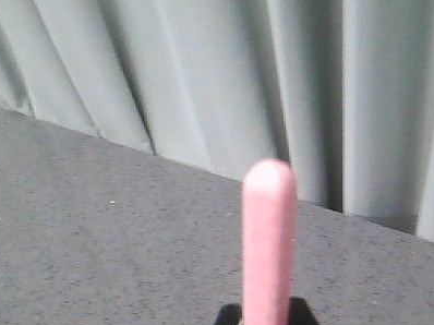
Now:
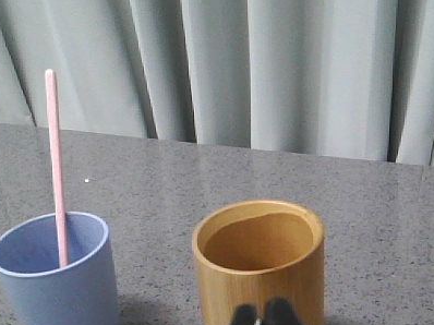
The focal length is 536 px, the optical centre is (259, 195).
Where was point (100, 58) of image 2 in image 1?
[233, 103]
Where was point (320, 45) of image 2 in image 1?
out of view
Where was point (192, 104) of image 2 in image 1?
[343, 163]
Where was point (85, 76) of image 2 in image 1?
[213, 119]
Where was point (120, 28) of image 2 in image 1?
[260, 68]
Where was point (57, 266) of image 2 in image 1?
out of view
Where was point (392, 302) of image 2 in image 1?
out of view
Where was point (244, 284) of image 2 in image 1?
out of view
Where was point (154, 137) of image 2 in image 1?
hidden
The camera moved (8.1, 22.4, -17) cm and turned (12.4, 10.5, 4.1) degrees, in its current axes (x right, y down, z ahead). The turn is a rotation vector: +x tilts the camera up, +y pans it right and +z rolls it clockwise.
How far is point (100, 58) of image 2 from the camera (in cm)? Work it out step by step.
Match in image 1: (233, 103)
Lens distortion: small
With the camera's turn undone = (233, 103) rotated by (-12.4, -10.5, -4.1) degrees = (131, 225)
Parallax in y = 225 − 58 = 167 px
Pixels from centre = 225 − 195 = 30 px
Depth = (focal length × move down − pixels from centre × move ahead) / parallax = (536 × 22.4 − 30 × (-17)) / 167 = (12006.4 − (-510)) / 167 = 12516.4 / 167 = 74.9 cm
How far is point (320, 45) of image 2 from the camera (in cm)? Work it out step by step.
Match in image 1: out of view, so can't triangulate
Depth ≈ 67.7 cm
